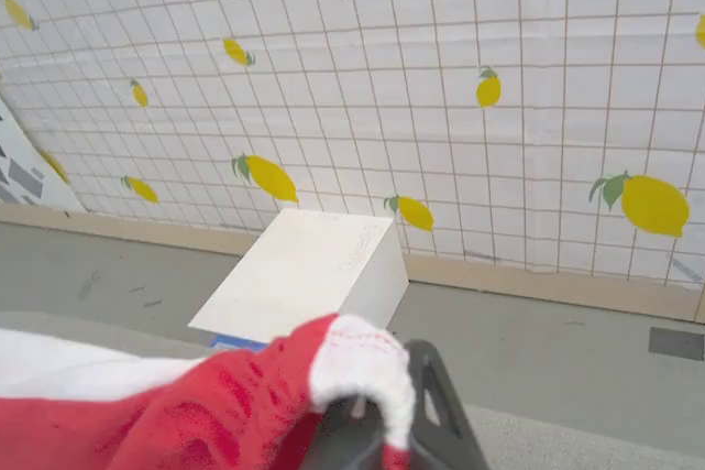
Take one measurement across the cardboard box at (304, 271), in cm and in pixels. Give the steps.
Actual size ≈ 29.6 cm
Opposite edges: (221, 284), (403, 257)
Size in pixels = √((403 − 221)² + (284 − 257)²) = 184 px
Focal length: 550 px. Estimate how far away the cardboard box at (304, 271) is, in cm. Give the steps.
Distance from the camera = focal length × actual size / size in pixels = 550 × 29.6 / 184 = 88.5 cm
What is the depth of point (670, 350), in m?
0.771
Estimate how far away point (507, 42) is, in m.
0.616
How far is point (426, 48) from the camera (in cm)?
65.9
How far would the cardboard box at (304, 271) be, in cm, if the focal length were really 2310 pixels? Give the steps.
Distance from the camera = focal length × actual size / size in pixels = 2310 × 29.6 / 184 = 371.6 cm
